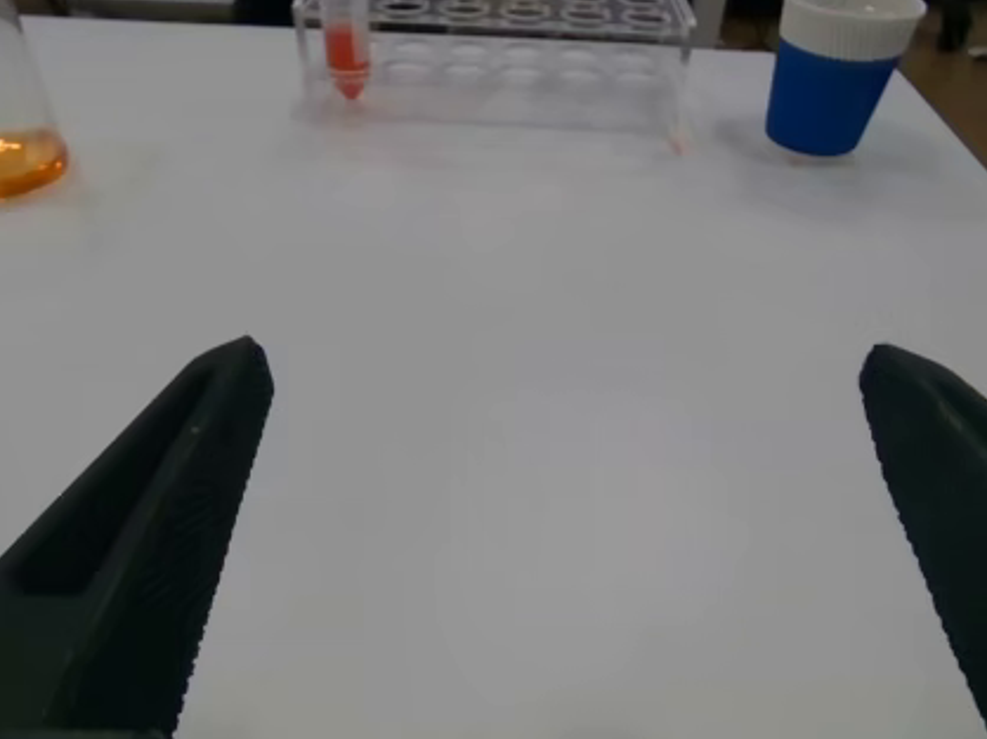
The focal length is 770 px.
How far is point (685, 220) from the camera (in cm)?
42.8
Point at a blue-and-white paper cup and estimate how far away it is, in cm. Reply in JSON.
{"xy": [841, 46], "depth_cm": 42.4}
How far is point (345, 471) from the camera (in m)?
0.29
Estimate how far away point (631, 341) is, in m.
0.35
